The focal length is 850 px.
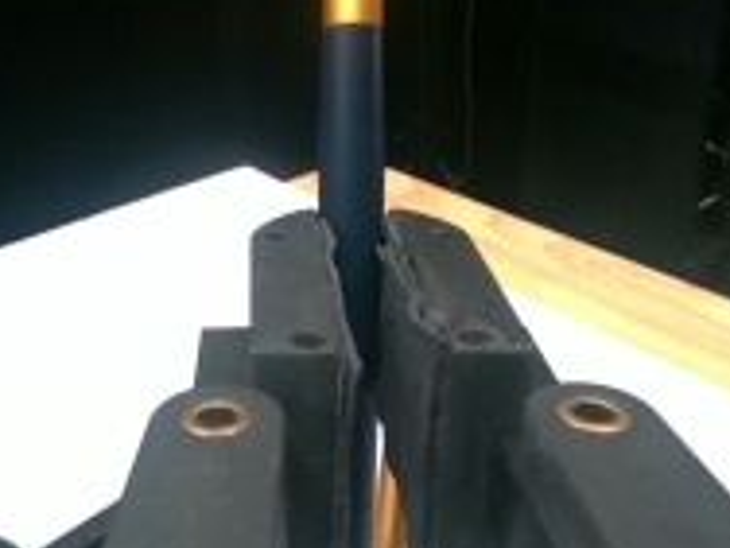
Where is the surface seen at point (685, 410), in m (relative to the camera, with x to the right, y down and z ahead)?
(0.126, 0.054, 0.355)

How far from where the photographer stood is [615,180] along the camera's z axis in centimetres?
155.8

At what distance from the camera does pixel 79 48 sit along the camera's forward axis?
106.6cm

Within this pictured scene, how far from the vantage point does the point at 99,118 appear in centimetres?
111.8

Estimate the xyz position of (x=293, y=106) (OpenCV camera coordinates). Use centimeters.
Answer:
(-11.7, -26.8, 133.7)

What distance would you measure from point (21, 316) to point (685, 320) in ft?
1.115

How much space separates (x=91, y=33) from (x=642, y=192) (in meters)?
0.990

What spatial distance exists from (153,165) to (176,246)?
748 mm

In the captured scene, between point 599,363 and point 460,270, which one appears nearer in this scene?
point 460,270

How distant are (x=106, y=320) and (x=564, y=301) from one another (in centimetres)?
24.0

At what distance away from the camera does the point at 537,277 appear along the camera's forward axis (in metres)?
0.484

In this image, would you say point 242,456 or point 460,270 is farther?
point 460,270

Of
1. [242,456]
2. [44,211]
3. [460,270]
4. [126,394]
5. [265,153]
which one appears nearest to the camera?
[242,456]

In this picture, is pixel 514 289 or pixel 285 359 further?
pixel 514 289

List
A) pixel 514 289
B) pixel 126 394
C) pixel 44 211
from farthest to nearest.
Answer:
1. pixel 44 211
2. pixel 514 289
3. pixel 126 394

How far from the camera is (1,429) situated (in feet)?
1.148

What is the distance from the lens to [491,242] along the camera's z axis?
523mm

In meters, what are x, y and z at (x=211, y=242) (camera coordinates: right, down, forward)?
(-0.092, -0.019, 0.497)

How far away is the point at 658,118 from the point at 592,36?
0.585ft

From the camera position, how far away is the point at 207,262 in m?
0.476

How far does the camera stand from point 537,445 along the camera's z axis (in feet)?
0.230

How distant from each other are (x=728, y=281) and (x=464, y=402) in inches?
69.48

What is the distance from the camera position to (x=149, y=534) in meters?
0.056
